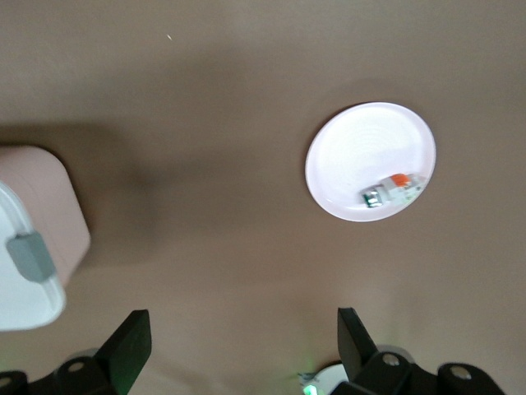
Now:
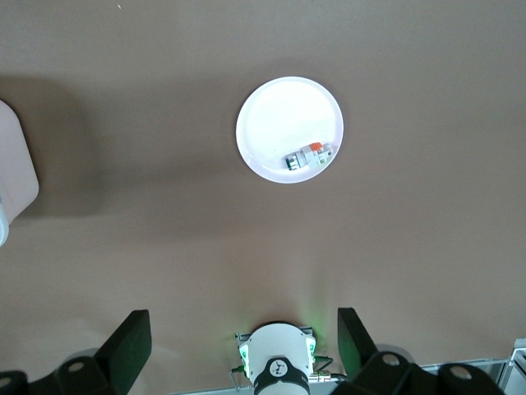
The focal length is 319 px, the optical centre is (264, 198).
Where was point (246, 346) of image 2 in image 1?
[311, 386]
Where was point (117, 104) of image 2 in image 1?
[170, 144]
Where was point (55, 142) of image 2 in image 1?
[104, 189]
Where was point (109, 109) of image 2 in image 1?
[161, 151]
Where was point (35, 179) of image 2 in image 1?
[86, 230]
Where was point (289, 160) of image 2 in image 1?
[368, 197]
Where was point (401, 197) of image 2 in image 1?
[499, 228]
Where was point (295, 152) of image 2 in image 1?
[374, 186]
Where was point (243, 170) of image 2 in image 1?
[312, 209]
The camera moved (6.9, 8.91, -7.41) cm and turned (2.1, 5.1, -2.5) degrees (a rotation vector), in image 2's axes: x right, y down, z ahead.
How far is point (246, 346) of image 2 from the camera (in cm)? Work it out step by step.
In image 1: (311, 386)
Lens distortion: small
Corrected for the turn = (311, 386) rotated by (-2.1, -5.1, 2.5) degrees = (274, 402)
Shift in y = 402 − 346 = 56 px
Pixels from centre = 402 − 198 = 204 px
Depth = (focal length × move down − pixels from centre × move ahead) ÷ shift = (319 × 8.91 − 204 × (-7.41)) ÷ 56 = (2842.29 − (-1511.64)) ÷ 56 = 4353.93 ÷ 56 = 77.7 cm
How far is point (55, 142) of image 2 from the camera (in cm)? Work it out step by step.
In image 1: (104, 189)
Lens distortion: small
Corrected for the turn = (104, 189) rotated by (-2.1, -5.1, 2.5) degrees = (67, 193)
Shift in y = 193 − 142 = 51 px
Pixels from centre = 193 − 198 = -5 px
Depth = (focal length × move down − pixels from centre × move ahead) ÷ shift = (319 × 8.91 − (-5) × (-7.41)) ÷ 51 = (2842.29 − 37.05) ÷ 51 = 2805.24 ÷ 51 = 55.0 cm
